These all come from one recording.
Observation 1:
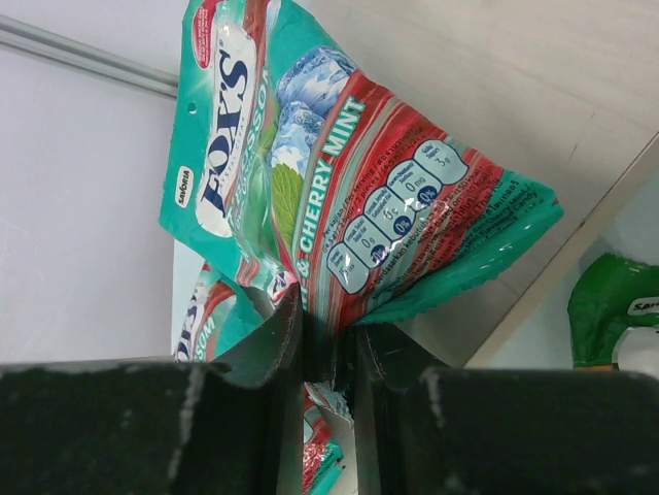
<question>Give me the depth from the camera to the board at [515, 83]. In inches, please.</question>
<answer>~5.1 inches.</answer>
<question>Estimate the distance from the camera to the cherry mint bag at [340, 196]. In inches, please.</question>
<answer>~4.2 inches.</answer>
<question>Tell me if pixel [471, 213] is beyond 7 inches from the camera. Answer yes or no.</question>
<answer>No.</answer>
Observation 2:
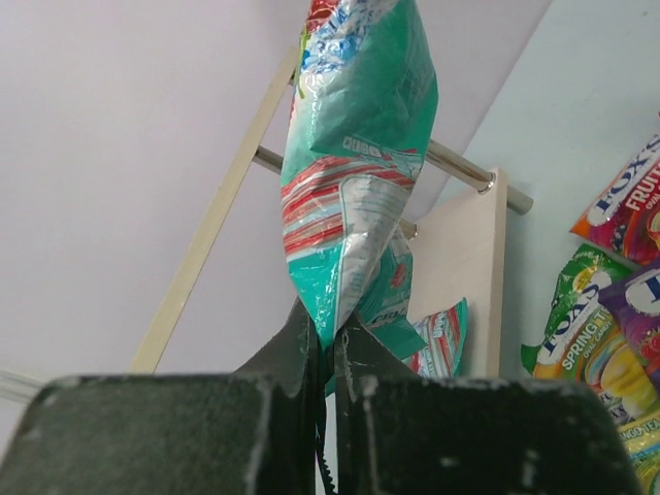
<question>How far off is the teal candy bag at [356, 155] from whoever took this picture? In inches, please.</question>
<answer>~4.2 inches.</answer>
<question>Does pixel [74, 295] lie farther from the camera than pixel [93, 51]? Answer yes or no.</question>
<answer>Yes.</answer>
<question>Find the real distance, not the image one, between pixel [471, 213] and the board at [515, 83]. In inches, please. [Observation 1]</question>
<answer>~2.4 inches.</answer>
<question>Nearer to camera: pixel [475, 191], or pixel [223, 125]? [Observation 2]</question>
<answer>Pixel [475, 191].</answer>
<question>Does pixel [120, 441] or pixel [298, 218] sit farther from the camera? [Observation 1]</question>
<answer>Pixel [298, 218].</answer>
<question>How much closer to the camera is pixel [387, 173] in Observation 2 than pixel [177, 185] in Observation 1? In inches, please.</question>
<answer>4.2 inches.</answer>
